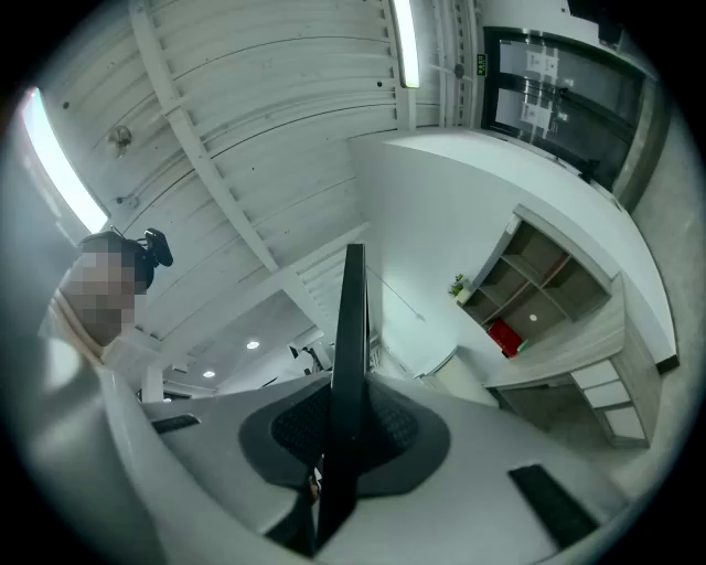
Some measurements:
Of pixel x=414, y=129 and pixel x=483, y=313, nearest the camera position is pixel x=483, y=313.
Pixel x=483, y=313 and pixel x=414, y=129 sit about 199 cm from each other.
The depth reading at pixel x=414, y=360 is 349 cm.
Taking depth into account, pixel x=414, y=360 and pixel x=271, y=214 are 386 cm apart.
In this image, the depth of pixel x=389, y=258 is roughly 207 cm.
